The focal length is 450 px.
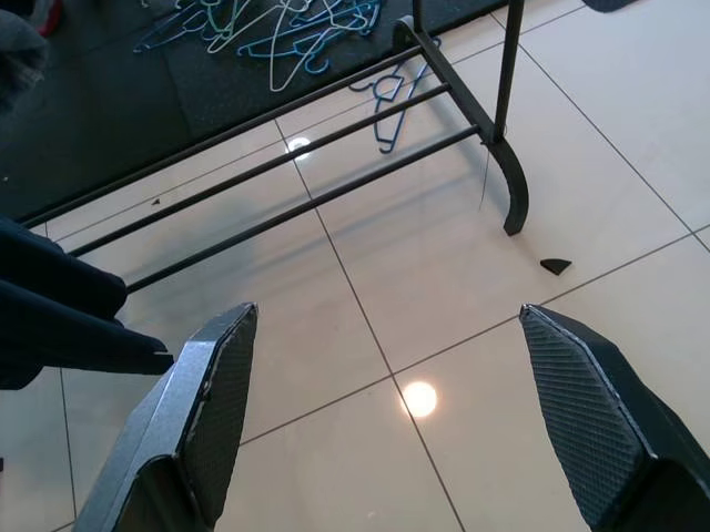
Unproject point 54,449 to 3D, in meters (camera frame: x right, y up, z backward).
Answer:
(-0.491, -0.313, -0.733)

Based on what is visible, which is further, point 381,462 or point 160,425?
point 381,462

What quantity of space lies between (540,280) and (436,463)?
0.33 meters

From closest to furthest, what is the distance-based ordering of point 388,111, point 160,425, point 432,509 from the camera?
1. point 160,425
2. point 432,509
3. point 388,111

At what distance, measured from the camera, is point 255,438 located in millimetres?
692

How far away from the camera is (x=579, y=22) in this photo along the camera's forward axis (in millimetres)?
991

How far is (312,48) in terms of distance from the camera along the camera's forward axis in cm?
106.8

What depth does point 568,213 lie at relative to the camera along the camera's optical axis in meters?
0.79

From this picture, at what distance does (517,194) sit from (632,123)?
34.6 centimetres

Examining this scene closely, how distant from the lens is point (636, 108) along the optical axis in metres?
0.87

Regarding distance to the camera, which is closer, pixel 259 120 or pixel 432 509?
pixel 432 509

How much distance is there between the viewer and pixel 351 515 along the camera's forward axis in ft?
2.05

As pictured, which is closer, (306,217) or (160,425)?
(160,425)

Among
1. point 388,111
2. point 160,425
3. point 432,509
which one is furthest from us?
point 388,111

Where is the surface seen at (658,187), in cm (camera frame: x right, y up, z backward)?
(53.1, 12.4, -78.2)

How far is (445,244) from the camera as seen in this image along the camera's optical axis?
0.80 meters

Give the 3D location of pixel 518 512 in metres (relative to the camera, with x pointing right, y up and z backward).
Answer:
(0.217, -0.336, -0.591)

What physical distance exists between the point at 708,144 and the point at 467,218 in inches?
17.82

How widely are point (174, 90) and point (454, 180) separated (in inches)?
27.50

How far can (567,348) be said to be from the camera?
90 millimetres

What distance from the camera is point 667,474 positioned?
0.07 meters

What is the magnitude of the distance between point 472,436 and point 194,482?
64.7 centimetres

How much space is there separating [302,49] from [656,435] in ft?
3.77
